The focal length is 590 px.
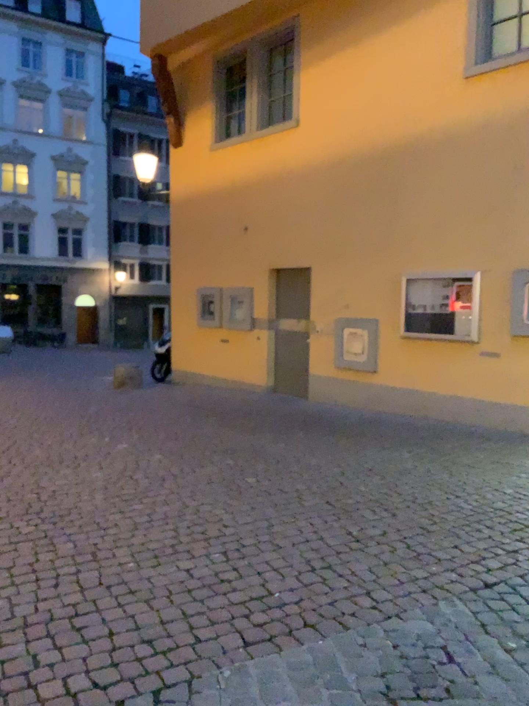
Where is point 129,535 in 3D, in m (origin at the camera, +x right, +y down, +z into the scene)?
(-0.80, 1.13, 3.51)

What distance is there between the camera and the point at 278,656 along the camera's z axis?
91.7 inches

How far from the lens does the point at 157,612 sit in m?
2.64

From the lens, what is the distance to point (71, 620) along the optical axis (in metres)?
2.56

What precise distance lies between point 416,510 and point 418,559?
2.68 ft

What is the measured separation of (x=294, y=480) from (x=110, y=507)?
149 cm

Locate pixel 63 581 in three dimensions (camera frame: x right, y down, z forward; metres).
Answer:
(-0.99, 1.17, 2.91)

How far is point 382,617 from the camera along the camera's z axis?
263 cm

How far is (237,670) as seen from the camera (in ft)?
7.34

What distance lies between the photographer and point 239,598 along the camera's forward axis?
2783 mm

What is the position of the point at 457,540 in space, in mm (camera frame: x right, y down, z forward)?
(1159, 1165, 3518)

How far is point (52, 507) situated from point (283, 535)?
5.17 ft

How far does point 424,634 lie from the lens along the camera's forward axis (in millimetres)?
2504

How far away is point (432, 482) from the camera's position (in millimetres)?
4648

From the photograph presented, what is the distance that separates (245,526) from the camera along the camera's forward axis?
12.1 feet
